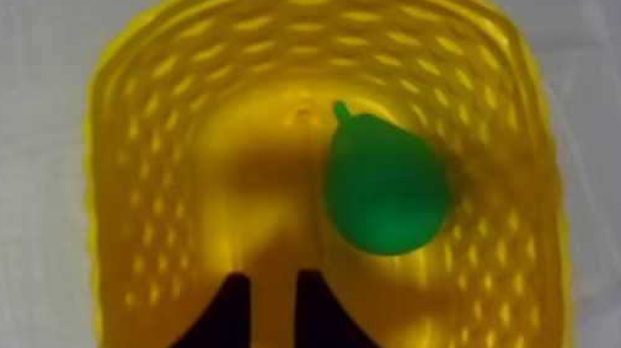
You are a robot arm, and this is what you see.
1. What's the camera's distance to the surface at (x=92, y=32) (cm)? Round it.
The surface at (x=92, y=32) appears at a camera distance of 28 cm.
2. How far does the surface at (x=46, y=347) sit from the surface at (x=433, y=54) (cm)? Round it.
The distance separating the surface at (x=433, y=54) and the surface at (x=46, y=347) is roughly 27 cm.
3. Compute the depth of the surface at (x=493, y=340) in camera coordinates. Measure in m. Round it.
Along the camera's viewing axis, the surface at (x=493, y=340) is 0.21 m out.
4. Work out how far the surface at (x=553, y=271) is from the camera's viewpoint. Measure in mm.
The depth of the surface at (x=553, y=271) is 173 mm.
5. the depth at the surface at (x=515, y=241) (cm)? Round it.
The surface at (x=515, y=241) appears at a camera distance of 20 cm.
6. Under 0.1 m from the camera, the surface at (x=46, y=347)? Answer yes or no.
No.
